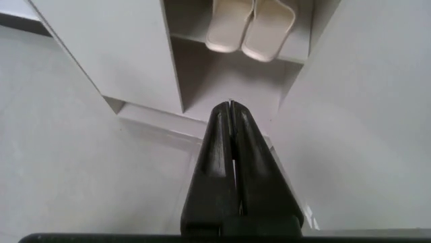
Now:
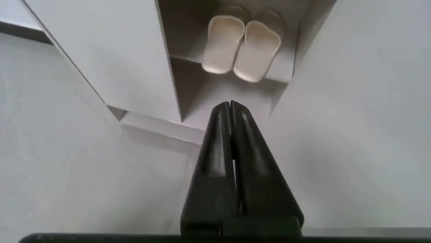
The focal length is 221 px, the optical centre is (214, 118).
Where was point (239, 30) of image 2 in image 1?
[247, 6]
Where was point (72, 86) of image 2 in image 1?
[69, 79]
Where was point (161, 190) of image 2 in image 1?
[161, 188]
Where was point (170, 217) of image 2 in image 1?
[170, 219]
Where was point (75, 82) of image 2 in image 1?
[73, 75]
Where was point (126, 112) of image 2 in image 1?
[125, 103]
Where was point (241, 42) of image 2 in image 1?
[250, 19]
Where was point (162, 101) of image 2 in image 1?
[162, 88]
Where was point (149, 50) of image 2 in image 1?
[146, 22]
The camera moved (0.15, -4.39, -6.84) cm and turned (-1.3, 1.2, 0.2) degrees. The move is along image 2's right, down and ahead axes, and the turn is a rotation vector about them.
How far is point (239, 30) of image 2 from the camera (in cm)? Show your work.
In image 1: (247, 6)
Lens distortion: small
With the camera's turn undone = (247, 6) rotated by (1.3, -1.2, -0.2) degrees = (242, 0)
Shift in y = 0 − 30 = -30 px
Pixels from centre = 0 − 118 = -118 px
Depth = (focal length × move down − pixels from centre × move ahead) ÷ shift = (221 × (-4.39) − (-118) × (-6.84)) ÷ (-30) = (-970.19 − 807.12) ÷ (-30) = -1777.31 ÷ (-30) = 59.2 cm
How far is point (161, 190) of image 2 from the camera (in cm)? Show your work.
In image 1: (161, 188)
Lens distortion: small
With the camera's turn undone = (161, 188) rotated by (1.3, -1.2, -0.2) degrees = (157, 183)
Shift in y = 183 − 190 = -7 px, too small to triangulate
Estimated depth ≈ 80.9 cm
